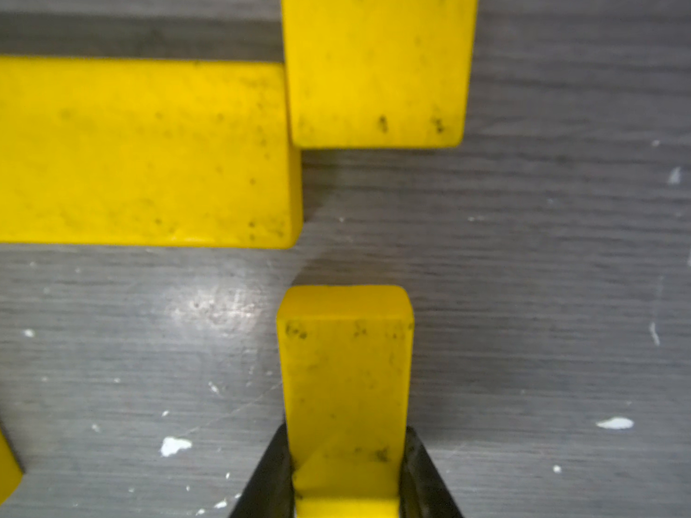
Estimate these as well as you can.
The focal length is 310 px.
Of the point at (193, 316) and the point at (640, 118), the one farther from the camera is the point at (193, 316).
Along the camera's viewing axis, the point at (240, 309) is 80 mm out.
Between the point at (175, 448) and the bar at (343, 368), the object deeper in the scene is the point at (175, 448).
